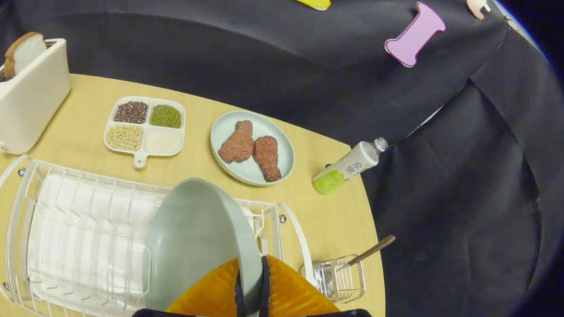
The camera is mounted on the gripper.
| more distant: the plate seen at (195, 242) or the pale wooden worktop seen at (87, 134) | The pale wooden worktop |
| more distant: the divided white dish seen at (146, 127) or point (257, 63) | Point (257, 63) |
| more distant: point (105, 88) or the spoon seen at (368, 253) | Point (105, 88) |
